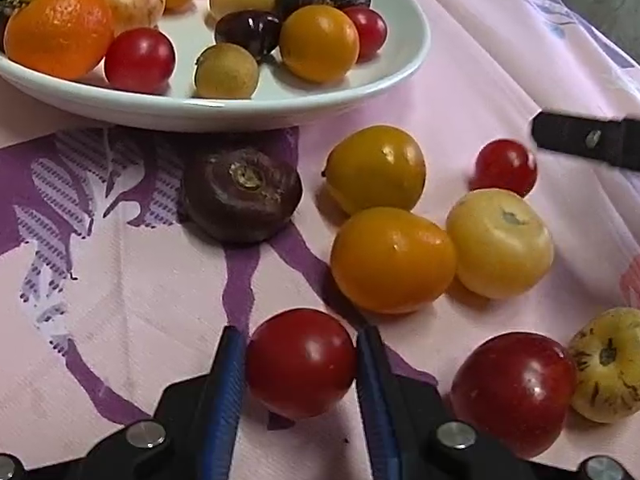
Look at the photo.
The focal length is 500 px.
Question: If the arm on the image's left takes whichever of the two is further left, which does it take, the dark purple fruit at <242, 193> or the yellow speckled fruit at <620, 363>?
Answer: the dark purple fruit

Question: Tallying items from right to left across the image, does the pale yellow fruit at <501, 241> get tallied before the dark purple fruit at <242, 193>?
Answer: yes

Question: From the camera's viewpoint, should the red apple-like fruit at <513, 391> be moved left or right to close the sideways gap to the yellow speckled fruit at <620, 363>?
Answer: right

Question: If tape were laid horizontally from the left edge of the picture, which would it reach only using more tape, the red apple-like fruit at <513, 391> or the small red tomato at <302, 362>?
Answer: the red apple-like fruit

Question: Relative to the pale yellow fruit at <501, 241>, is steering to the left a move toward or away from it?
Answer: away from

